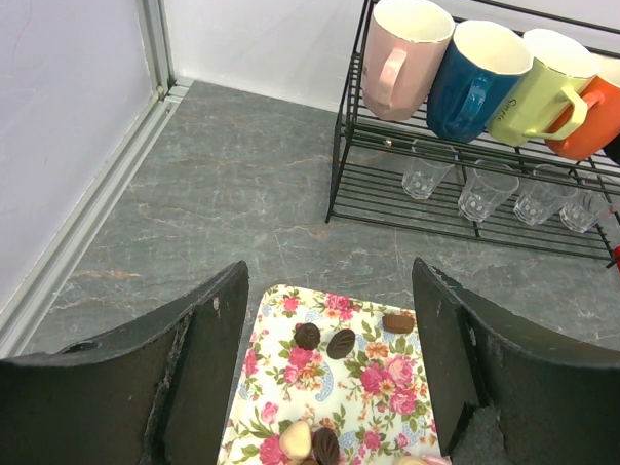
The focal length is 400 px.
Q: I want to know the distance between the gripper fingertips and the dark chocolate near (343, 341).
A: 0.300 m.
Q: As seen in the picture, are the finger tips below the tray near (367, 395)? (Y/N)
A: N.
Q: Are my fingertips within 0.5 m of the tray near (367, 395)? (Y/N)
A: Y.
